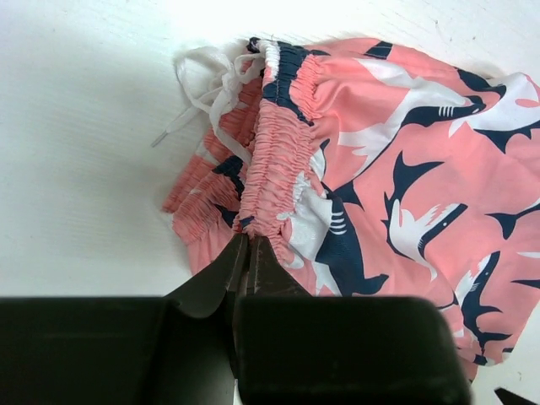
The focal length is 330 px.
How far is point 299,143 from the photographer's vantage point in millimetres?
180

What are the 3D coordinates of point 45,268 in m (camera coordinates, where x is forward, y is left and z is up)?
(0.242, 0.161, -0.046)

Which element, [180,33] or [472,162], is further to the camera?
[472,162]

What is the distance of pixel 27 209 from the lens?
0.219 metres

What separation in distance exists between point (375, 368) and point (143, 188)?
0.225 m

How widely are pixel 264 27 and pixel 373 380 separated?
0.707 feet

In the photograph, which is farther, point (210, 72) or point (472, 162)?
point (472, 162)

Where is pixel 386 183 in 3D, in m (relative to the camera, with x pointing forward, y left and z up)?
(0.259, -0.096, 0.017)

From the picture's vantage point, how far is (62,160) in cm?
21.0

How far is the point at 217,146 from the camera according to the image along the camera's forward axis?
223mm

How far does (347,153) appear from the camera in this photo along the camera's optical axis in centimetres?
23.5

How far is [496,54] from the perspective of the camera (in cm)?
25.4

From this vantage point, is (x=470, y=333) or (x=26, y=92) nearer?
(x=26, y=92)

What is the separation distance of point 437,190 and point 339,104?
0.434ft

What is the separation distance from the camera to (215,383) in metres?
0.067

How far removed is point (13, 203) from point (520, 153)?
38.6 cm

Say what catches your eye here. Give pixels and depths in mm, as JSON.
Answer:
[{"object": "gathered elastic waistband", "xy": [274, 160], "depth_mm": 171}, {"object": "white drawstring", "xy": [221, 91], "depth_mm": 204}]

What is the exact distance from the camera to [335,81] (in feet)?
0.654
